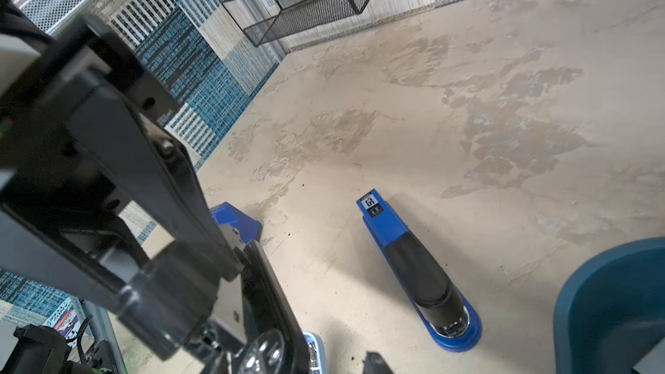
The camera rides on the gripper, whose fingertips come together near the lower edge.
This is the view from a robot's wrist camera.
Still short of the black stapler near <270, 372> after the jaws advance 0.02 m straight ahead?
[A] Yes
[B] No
B
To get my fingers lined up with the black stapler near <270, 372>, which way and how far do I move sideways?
left: 0.008 m
